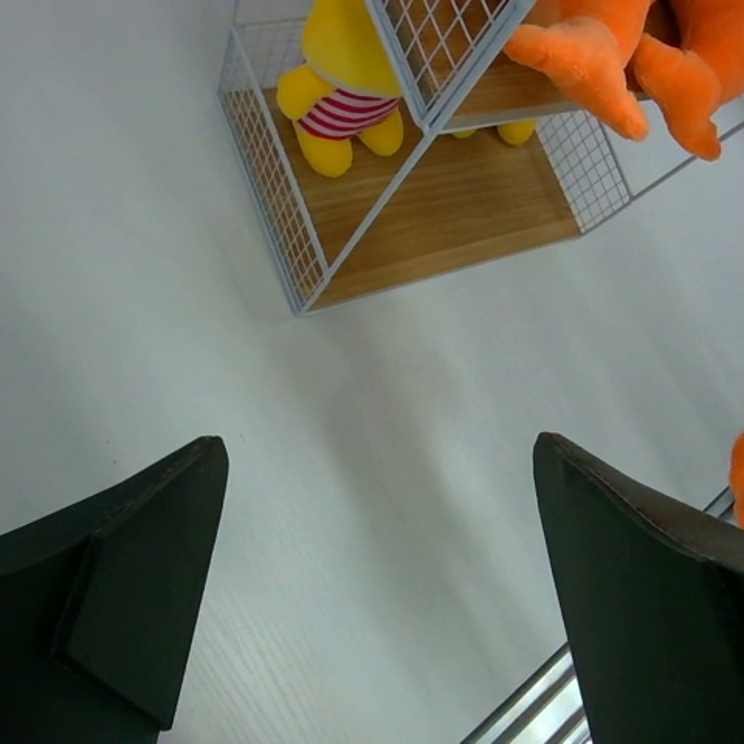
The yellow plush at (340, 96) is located 356mm from the end effector's fingertips.
